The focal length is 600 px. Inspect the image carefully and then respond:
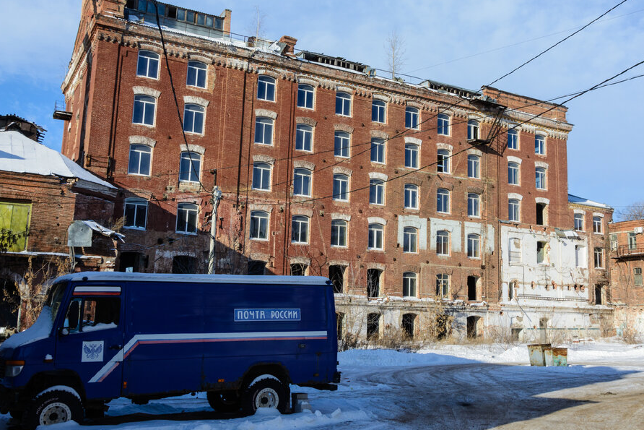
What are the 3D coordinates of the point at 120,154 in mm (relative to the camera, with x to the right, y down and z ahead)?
(-10084, -3064, 30917)

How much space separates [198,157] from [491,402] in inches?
866

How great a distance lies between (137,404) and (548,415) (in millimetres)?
8751

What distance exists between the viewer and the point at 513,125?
4170 cm

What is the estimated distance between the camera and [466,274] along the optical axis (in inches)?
1527

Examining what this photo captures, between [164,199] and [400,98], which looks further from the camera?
[400,98]

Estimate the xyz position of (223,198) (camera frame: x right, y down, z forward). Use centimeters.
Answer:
(-524, -90, 3259)

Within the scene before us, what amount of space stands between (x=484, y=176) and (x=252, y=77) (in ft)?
55.9

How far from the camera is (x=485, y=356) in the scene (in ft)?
93.5

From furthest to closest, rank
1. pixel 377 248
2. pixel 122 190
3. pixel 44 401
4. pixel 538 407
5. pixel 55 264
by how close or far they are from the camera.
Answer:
pixel 377 248 > pixel 122 190 > pixel 55 264 > pixel 538 407 > pixel 44 401

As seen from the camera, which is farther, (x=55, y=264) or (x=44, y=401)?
(x=55, y=264)

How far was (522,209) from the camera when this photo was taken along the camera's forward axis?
4172 centimetres

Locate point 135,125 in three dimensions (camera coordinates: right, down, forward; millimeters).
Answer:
(-9543, -4604, 31454)

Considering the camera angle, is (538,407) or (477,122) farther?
(477,122)

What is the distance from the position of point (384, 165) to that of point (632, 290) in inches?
1086

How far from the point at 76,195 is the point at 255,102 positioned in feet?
37.7

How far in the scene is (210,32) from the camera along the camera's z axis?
36928mm

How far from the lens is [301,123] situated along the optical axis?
35.3 metres

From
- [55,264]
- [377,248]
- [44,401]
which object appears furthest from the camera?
[377,248]

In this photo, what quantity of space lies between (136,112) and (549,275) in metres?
29.0

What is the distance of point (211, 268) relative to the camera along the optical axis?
2130 centimetres

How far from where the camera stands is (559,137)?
43.7 metres

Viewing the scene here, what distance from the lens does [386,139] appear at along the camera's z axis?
3757 centimetres
